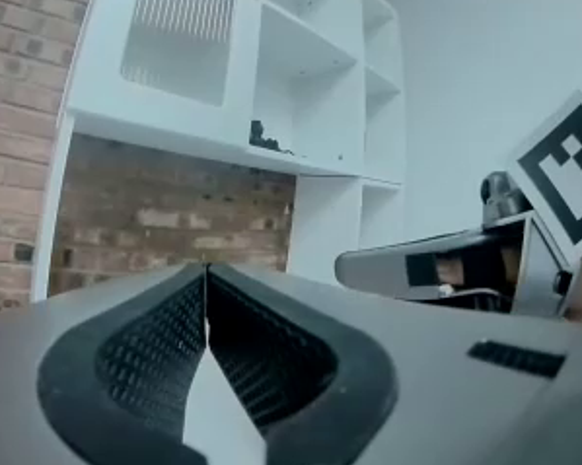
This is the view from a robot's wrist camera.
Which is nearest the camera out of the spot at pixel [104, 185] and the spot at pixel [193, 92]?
the spot at pixel [193, 92]
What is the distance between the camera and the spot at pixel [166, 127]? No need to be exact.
37 cm
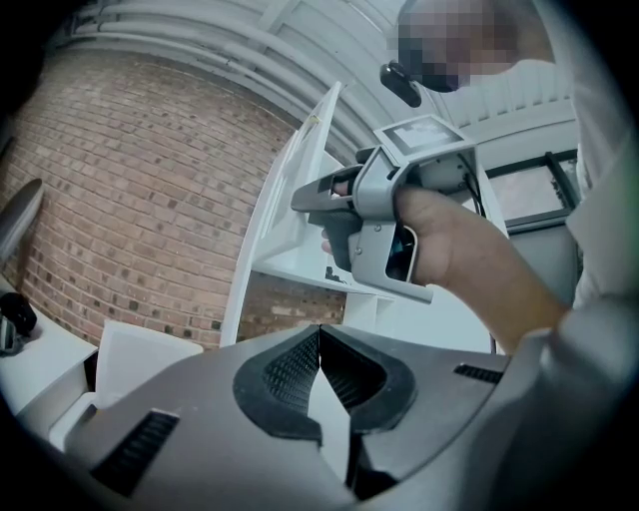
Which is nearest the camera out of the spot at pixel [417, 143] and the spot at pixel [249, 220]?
the spot at pixel [417, 143]
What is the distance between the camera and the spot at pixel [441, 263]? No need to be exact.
10 cm
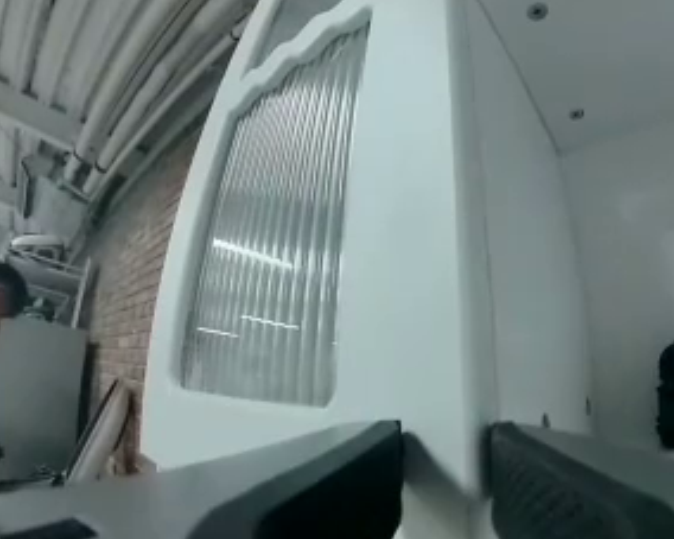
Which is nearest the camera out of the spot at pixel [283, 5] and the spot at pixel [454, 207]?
the spot at pixel [454, 207]
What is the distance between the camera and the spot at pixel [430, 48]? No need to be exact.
14 cm
